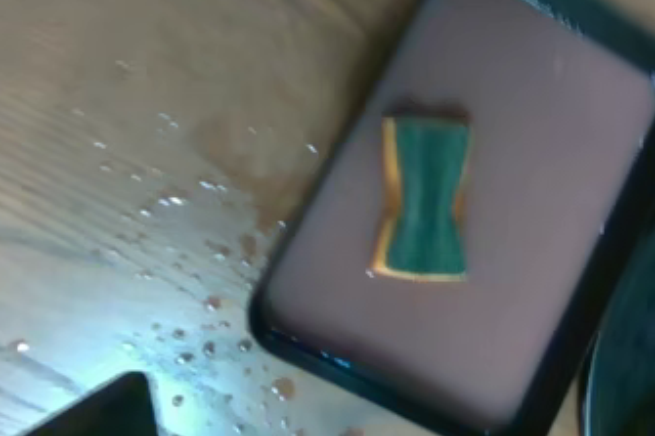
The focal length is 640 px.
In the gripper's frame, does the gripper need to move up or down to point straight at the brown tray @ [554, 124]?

down

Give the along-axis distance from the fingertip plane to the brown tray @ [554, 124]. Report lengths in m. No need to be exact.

0.32 m

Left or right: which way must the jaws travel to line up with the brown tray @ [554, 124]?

right

